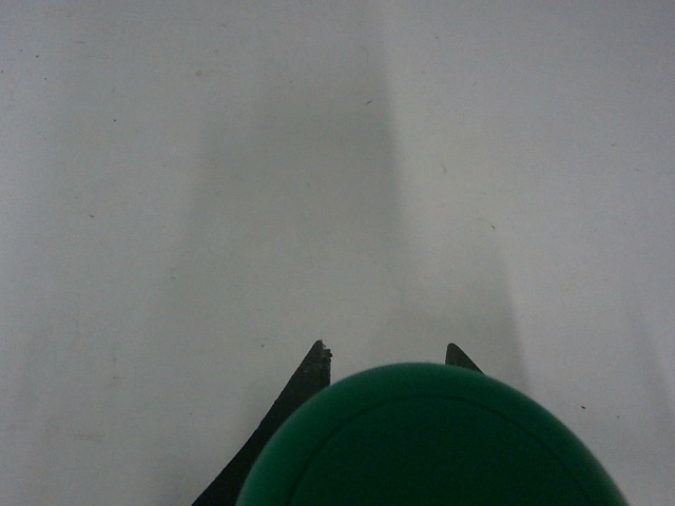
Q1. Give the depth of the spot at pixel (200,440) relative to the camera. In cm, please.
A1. 11.1 centimeters

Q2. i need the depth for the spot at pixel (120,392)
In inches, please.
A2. 4.5 inches

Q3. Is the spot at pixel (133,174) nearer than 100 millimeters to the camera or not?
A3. No

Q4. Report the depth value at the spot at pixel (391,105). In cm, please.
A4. 15.4 centimeters

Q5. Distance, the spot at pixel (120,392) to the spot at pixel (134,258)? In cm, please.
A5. 3.9 centimeters

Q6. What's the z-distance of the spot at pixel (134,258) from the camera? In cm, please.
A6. 12.9 centimeters

